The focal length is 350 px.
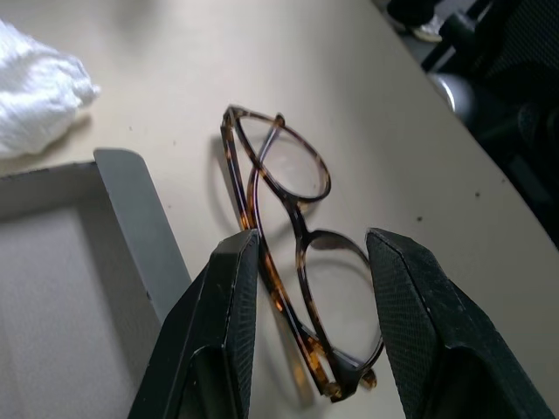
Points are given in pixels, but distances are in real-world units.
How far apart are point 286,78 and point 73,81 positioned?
98 millimetres

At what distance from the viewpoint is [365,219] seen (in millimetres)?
152

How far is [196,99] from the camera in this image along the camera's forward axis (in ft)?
0.546

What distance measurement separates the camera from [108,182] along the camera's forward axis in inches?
4.24

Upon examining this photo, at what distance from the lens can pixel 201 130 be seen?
16.0 centimetres

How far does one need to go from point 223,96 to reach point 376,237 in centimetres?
11.0

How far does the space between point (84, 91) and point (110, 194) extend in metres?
0.067

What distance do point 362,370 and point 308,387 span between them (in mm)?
21

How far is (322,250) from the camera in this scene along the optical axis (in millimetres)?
143

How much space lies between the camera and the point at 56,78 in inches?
5.54

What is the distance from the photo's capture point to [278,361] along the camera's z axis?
123mm

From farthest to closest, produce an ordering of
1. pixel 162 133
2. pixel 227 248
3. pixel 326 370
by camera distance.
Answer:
1. pixel 162 133
2. pixel 326 370
3. pixel 227 248

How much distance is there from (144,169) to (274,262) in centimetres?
6.0

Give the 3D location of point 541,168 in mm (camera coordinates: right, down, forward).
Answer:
(213, -34, 276)

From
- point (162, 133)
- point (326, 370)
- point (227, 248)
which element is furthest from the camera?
point (162, 133)

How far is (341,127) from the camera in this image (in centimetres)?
17.1

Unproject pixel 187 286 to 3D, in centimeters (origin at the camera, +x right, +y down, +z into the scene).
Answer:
(-2.6, 2.2, 9.7)

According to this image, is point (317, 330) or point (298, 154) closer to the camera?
point (317, 330)

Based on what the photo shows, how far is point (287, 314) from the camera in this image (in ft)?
0.422

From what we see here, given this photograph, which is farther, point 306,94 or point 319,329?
point 306,94

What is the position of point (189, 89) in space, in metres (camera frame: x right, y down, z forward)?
(-0.044, -0.060, 0.168)

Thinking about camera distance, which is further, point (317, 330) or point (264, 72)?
point (264, 72)

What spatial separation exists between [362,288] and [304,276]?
2.4cm
